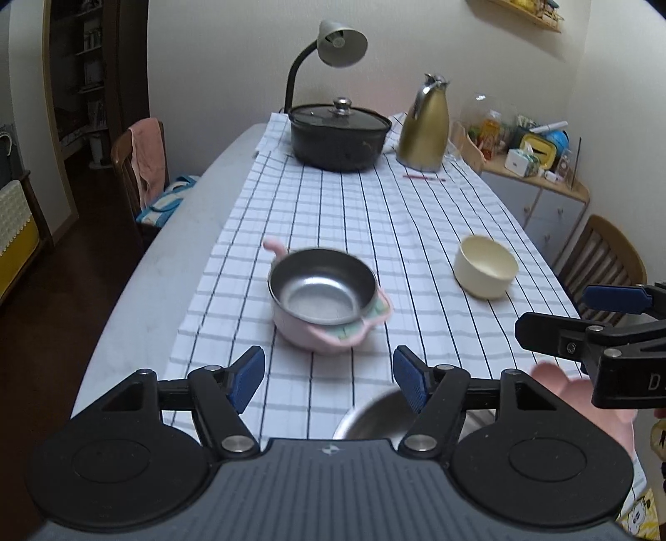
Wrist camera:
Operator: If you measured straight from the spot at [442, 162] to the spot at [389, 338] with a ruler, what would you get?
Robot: approx. 73 centimetres
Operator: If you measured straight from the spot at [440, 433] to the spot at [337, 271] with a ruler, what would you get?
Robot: approx. 34 centimetres
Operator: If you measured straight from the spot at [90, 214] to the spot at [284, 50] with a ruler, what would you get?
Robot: approx. 190 centimetres
